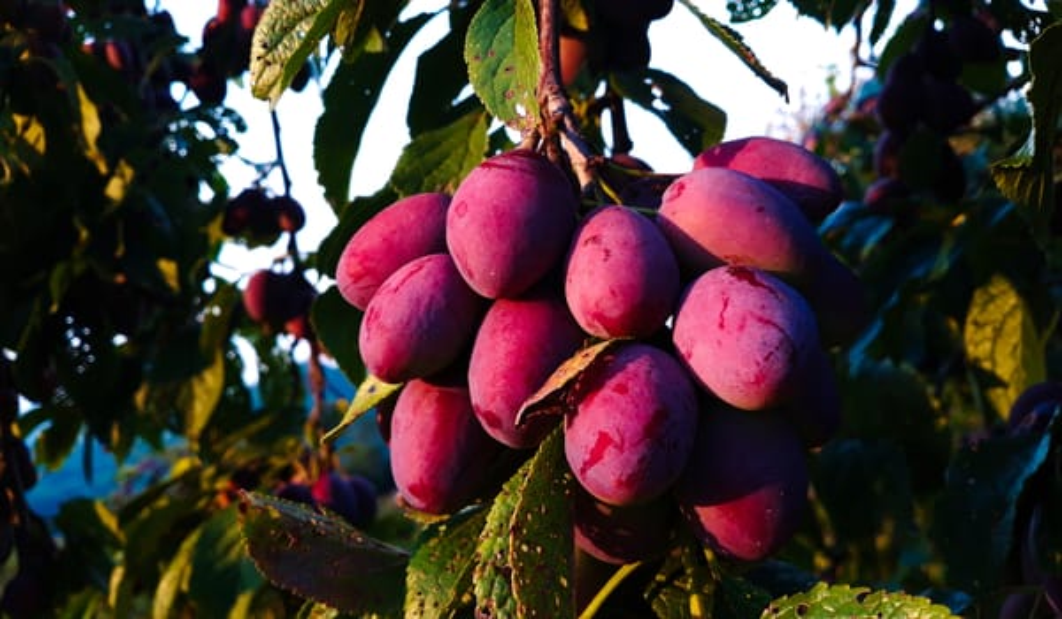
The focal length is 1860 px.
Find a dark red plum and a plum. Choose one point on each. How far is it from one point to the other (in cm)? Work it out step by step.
Dark red plum: at (737, 225), depth ≈ 48.7 cm
Plum: at (631, 425), depth ≈ 46.0 cm
Offset across the image ≈ 5.9 cm
Depth offset = 48.7 − 46.0 = 2.7 cm
Straight-line distance = √(offset across the image² + depth offset²) = √(5.9² + 2.7²) = 6.5 cm
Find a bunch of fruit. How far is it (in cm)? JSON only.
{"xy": [659, 319], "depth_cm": 48.4}
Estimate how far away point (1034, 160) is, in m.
0.51
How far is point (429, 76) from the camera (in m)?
0.71
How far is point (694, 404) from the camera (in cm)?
47.1
